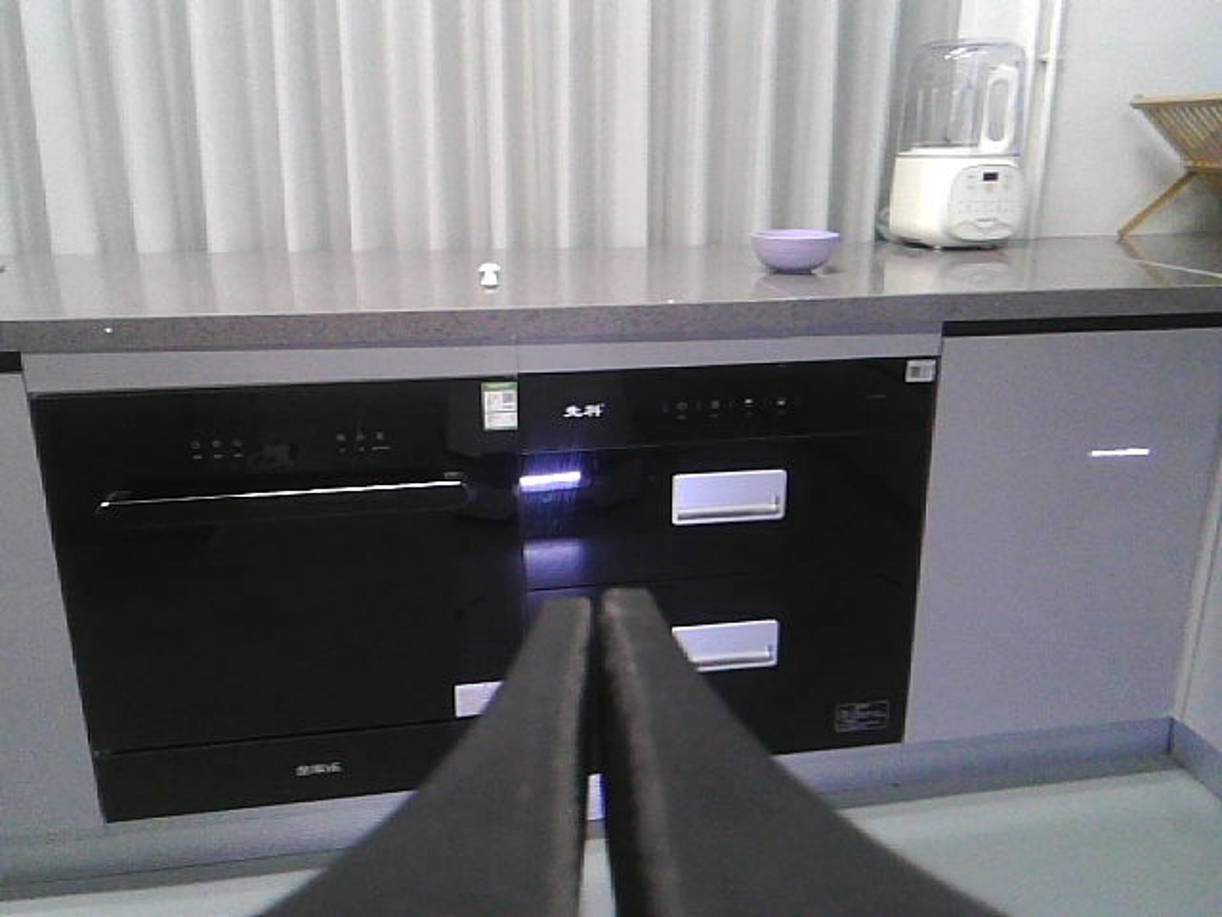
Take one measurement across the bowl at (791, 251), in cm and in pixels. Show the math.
Real size: about 11.8 cm
Edges: (755, 251), (833, 251)
Size in pixels = 833 - 755 = 78 px
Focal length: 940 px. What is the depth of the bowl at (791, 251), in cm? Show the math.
Distance = focal length * real size / size in pixels = 940 * 11.8 / 78 = 142.2 cm
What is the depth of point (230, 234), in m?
1.733
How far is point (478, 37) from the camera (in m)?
1.702
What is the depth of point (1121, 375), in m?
1.351
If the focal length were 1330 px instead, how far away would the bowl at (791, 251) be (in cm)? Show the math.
Distance = focal length * real size / size in pixels = 1330 * 11.8 / 78 = 201.2 cm
